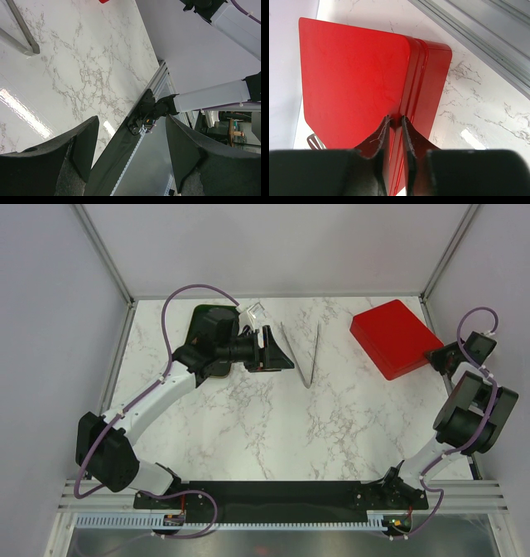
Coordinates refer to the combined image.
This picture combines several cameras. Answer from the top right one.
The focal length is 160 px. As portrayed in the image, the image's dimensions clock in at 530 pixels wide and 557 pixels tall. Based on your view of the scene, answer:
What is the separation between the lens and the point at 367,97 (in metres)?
0.162

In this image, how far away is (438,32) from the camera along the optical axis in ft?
0.598

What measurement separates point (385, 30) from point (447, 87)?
4.87 inches

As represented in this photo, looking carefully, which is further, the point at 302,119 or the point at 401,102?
the point at 302,119

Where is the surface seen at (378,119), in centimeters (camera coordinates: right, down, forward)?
(-2.0, 2.0, 15.6)

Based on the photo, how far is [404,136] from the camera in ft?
0.336

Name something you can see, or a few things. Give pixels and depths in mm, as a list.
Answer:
- red box (350, 81): 179 mm

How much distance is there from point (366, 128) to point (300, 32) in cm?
20.8

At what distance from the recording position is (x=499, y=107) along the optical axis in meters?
0.157

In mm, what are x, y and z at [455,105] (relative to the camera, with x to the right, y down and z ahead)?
(67, 8, 185)

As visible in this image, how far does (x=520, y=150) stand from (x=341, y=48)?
0.212m

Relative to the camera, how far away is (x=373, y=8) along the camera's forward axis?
23.9 centimetres

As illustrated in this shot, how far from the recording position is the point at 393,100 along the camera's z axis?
138 mm

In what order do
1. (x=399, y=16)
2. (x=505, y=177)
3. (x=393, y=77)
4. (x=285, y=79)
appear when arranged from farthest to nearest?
(x=285, y=79)
(x=399, y=16)
(x=393, y=77)
(x=505, y=177)

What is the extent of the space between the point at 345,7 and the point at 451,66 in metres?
0.222

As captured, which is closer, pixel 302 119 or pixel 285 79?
pixel 285 79

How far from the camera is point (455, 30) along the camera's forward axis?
17.1 centimetres

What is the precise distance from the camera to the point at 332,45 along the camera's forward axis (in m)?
0.194
